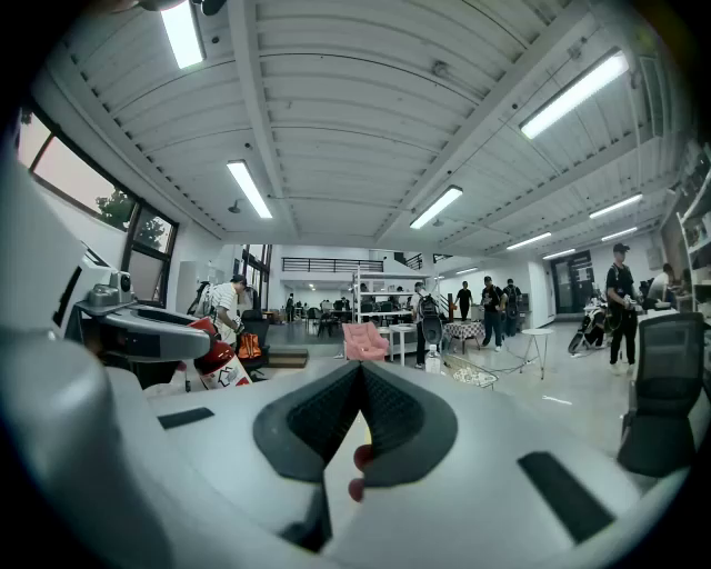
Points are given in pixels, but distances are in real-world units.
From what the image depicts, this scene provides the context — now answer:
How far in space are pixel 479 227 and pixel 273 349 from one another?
5.367m

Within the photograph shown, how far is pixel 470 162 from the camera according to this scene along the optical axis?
168.7cm

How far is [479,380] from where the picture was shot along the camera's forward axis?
3.912 feet

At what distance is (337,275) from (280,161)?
4.143 m

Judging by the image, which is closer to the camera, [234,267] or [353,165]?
[353,165]

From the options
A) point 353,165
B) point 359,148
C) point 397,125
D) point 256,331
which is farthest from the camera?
point 256,331

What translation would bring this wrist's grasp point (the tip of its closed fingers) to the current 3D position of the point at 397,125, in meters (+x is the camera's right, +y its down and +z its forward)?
(0.390, -1.637, 1.224)

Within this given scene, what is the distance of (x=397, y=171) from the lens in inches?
79.75

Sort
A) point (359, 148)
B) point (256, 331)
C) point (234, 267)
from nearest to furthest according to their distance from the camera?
1. point (359, 148)
2. point (256, 331)
3. point (234, 267)

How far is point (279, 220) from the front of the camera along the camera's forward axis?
3.339 metres

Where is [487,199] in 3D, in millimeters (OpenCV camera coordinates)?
(2244, -1424, 2373)

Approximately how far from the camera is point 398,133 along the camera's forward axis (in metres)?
1.440

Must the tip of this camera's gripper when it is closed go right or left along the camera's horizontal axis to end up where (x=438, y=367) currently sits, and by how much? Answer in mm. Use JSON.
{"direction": "right", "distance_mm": 354}

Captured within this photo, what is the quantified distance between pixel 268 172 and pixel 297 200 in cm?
82.7

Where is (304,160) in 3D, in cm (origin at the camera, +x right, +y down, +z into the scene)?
(-69.0, -151.4, 180.7)

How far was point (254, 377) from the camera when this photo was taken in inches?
84.20

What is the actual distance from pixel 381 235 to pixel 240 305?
465.3 centimetres

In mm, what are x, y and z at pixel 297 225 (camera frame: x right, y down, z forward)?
(-1403, -1246, 3555)

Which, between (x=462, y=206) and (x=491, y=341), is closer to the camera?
(x=462, y=206)

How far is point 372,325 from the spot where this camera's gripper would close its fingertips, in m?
3.193

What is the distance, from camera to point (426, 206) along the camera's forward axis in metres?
2.789

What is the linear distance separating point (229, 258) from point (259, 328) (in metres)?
3.094

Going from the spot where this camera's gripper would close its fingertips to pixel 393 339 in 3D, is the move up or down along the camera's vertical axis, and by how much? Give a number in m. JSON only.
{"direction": "down", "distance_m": 1.341}

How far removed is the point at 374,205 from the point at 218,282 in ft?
11.607

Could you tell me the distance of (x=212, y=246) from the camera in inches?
130.46

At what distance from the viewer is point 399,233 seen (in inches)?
161.81

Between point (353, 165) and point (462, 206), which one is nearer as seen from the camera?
point (353, 165)
